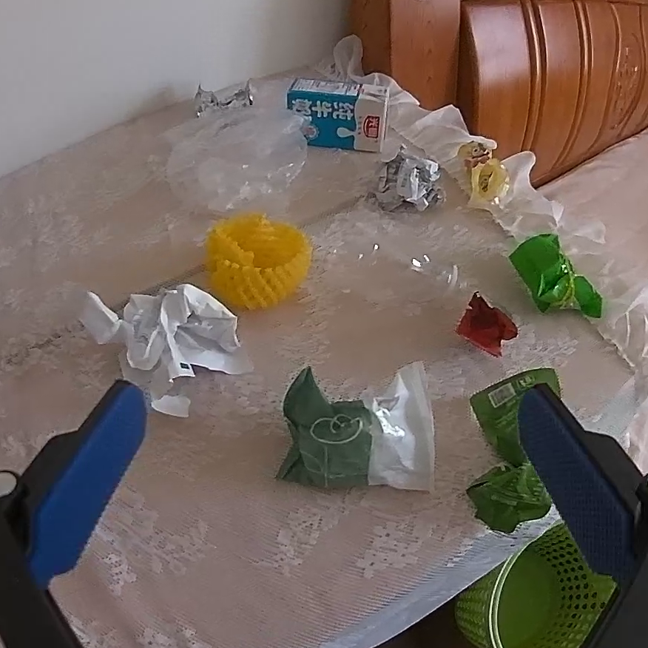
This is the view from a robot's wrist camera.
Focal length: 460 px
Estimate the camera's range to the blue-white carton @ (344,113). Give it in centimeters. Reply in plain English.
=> Looking through the camera, the blue-white carton @ (344,113) is about 45.9 centimeters away.
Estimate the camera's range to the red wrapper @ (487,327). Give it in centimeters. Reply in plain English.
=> Looking through the camera, the red wrapper @ (487,327) is about 32.7 centimeters away.
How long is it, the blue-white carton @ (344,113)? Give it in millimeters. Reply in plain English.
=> Tip to tip, the blue-white carton @ (344,113) measures about 102 millimeters.
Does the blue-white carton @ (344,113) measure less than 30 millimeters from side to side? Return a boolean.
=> false
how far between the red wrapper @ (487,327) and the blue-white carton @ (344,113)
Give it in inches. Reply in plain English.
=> The distance separating the red wrapper @ (487,327) and the blue-white carton @ (344,113) is roughly 10.5 inches.
